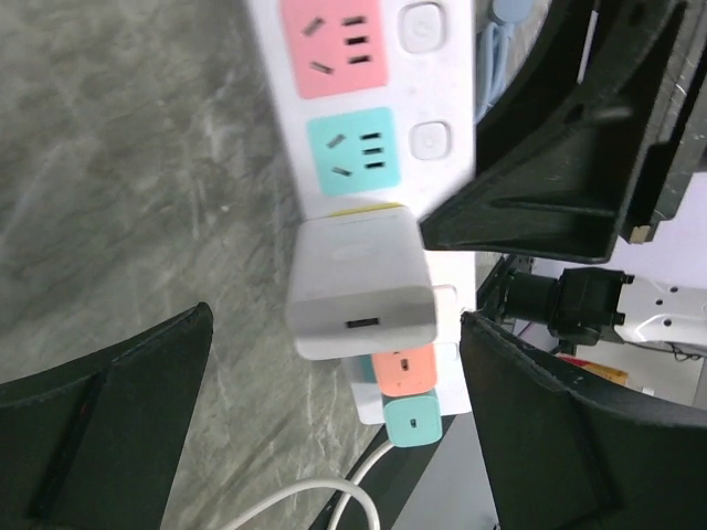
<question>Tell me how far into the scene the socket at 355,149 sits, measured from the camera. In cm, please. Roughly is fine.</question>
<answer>17 centimeters.</answer>
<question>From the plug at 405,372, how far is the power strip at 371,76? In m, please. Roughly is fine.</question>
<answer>0.12 meters.</answer>
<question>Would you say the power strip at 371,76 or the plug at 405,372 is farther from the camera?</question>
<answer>The plug.</answer>
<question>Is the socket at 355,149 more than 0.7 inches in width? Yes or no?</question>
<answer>Yes.</answer>
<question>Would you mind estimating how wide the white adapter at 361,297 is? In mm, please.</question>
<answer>50 millimeters.</answer>
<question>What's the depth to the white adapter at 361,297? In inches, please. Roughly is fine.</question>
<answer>6 inches.</answer>
